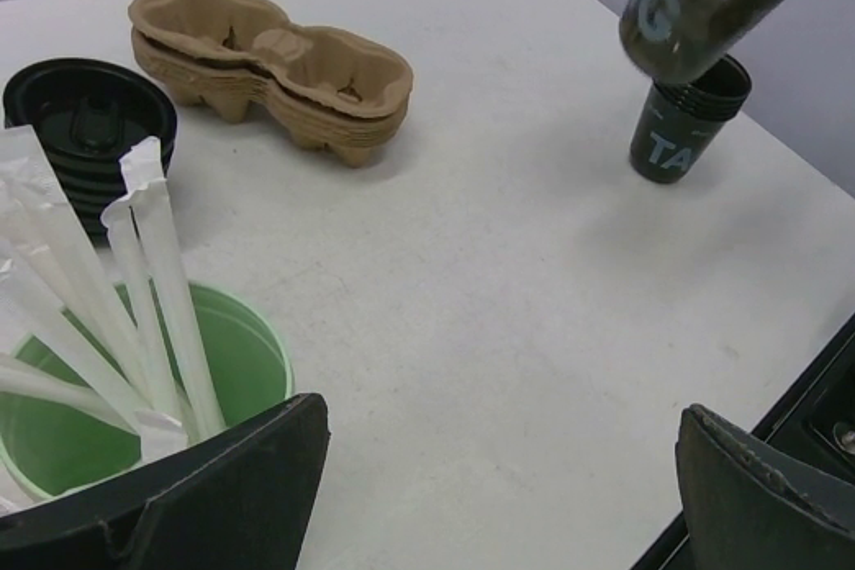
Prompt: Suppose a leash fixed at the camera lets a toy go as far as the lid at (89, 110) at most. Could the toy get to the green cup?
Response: Yes

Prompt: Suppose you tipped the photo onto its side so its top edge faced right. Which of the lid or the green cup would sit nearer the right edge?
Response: The lid

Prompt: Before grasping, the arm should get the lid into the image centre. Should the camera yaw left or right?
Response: Left

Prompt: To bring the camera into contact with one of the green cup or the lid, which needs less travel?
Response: The green cup

